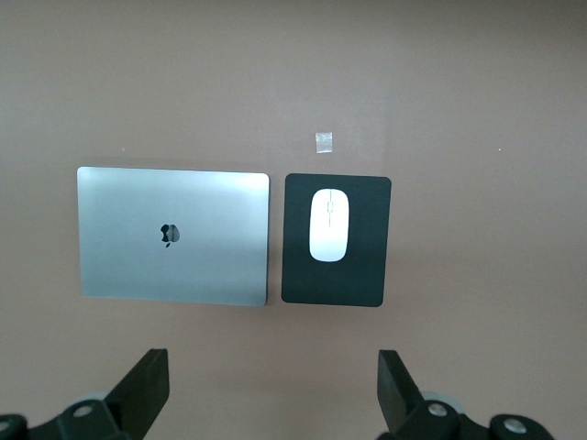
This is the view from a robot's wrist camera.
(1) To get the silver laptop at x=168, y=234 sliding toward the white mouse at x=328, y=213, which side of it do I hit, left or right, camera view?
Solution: Left.
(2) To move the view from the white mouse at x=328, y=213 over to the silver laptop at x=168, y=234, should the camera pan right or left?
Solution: Left.
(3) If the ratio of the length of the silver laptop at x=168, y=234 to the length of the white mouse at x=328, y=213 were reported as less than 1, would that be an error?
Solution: Yes.
